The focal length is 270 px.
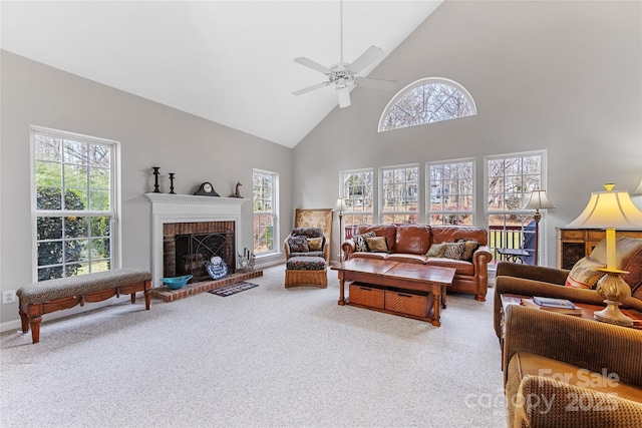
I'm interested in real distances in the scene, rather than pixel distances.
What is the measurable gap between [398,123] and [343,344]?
433cm

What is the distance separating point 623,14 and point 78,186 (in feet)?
24.5

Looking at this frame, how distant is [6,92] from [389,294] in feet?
15.0

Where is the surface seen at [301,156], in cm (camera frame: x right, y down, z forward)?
(-47, -139, 643)

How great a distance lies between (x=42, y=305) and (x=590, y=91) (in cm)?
705

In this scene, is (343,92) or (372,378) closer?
(372,378)

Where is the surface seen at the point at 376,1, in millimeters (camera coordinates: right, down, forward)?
(835, -3190, 3977)

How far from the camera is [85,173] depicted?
3348mm

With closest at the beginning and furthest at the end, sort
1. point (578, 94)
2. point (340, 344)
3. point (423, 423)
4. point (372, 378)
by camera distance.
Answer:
1. point (423, 423)
2. point (372, 378)
3. point (340, 344)
4. point (578, 94)

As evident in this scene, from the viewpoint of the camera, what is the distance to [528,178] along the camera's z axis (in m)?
4.25

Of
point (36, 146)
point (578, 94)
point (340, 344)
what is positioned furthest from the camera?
point (578, 94)

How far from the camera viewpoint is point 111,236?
3.55 meters

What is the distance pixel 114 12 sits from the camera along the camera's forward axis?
2.77m

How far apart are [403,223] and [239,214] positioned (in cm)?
325

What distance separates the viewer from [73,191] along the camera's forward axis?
3.24 metres

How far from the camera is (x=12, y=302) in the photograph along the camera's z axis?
9.04 feet

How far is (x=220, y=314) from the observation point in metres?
3.13

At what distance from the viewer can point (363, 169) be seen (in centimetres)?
567

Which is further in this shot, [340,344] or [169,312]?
[169,312]

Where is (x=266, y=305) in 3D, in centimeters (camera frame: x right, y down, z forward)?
(-71, 118, 343)

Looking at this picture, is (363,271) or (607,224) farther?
(363,271)

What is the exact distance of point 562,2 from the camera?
3.86 metres

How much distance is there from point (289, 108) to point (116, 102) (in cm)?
282
